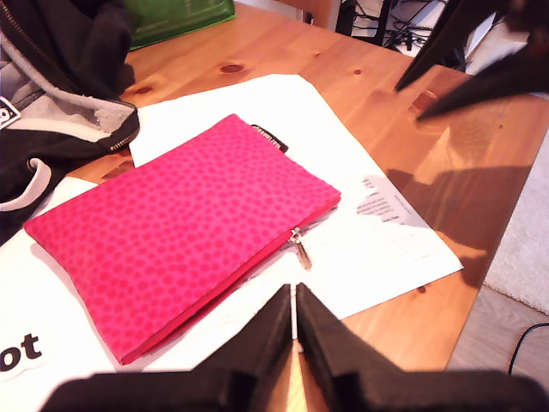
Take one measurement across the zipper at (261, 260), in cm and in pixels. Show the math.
Actual span ≈ 19.3 cm
Endpoints: (130, 362), (339, 200)
Span in the image = √((339 - 130)² + (362 - 200)²) = 264 px
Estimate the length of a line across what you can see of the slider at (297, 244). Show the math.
Actual span ≈ 3.2 cm
Endpoints: (292, 230), (306, 269)
Span in the image = √((306 - 292)² + (269 - 230)²) = 41 px
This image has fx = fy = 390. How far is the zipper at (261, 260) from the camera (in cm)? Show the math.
Distance from the camera = focal length × actual span / span in the image = 390 × 19.3 / 264 = 28.5 cm
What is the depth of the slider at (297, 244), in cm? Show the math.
Distance from the camera = focal length × actual span / span in the image = 390 × 3.2 / 41 = 30.4 cm
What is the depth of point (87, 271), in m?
0.260
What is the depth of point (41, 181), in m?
0.325
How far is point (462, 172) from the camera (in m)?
0.372
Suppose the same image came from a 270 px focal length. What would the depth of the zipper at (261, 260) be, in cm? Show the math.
Distance from the camera = focal length × actual span / span in the image = 270 × 19.3 / 264 = 19.7 cm
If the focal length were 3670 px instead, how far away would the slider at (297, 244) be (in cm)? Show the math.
Distance from the camera = focal length × actual span / span in the image = 3670 × 3.2 / 41 = 286.4 cm
